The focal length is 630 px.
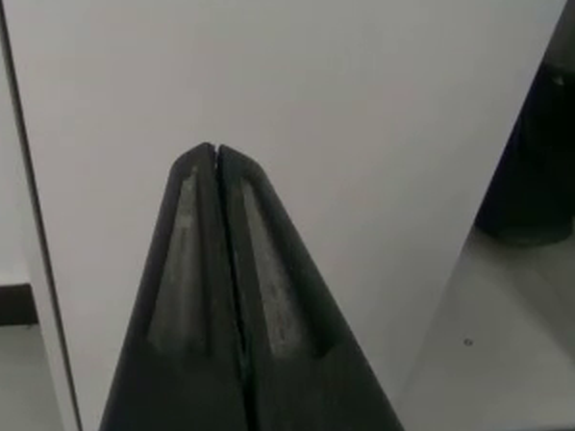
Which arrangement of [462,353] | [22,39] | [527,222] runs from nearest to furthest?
[22,39] → [527,222] → [462,353]

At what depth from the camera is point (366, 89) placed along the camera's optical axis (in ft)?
1.129

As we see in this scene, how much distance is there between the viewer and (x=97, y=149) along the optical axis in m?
0.324

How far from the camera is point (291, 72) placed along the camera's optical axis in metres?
0.326

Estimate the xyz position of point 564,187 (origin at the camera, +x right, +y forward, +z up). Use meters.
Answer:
(0.207, 0.526, 0.022)

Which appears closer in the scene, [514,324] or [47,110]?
[47,110]

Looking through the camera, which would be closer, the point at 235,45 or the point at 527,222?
the point at 235,45

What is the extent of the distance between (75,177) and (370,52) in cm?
17.0

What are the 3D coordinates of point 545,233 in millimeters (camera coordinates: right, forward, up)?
(183, 497, -13)

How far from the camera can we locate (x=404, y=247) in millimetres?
433

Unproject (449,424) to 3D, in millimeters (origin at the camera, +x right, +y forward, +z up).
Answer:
(146, 627, -194)

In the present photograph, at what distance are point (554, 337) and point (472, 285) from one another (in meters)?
0.094

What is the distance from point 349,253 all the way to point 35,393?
48.5 cm

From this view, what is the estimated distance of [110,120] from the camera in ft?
1.032

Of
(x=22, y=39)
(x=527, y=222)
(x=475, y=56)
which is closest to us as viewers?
(x=22, y=39)

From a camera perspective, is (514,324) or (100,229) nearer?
(100,229)

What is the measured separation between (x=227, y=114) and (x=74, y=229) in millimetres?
116

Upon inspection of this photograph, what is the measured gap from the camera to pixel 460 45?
341 millimetres

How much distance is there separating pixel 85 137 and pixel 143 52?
0.057 m

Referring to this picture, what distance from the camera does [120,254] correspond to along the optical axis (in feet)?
1.235

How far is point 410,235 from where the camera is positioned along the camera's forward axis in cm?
42.7

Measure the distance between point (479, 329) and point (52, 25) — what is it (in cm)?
57.3

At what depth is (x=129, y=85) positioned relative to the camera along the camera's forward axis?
305 millimetres
